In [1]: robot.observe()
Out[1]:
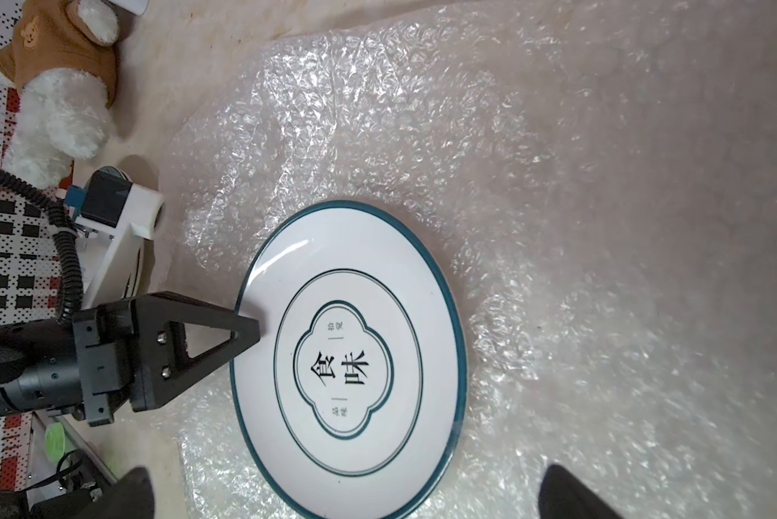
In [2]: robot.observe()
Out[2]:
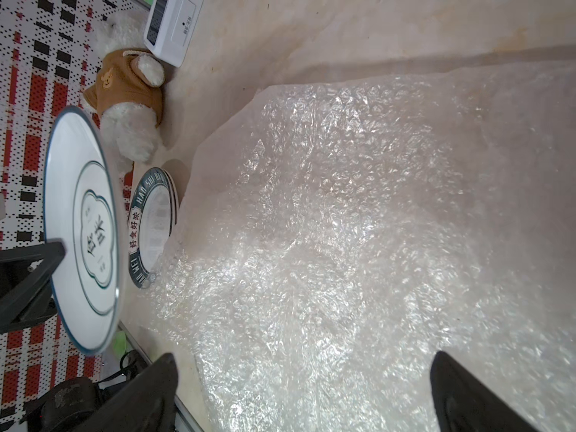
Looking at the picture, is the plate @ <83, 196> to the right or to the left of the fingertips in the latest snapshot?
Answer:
Left.
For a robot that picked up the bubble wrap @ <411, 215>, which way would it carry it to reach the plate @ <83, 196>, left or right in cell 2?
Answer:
Left.
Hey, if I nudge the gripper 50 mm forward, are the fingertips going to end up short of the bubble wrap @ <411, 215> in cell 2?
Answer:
Yes.
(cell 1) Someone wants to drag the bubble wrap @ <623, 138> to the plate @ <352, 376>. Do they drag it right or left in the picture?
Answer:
Left.
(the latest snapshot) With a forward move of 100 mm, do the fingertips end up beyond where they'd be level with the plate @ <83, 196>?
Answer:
No.
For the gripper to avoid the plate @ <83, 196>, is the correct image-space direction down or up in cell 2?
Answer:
Down.
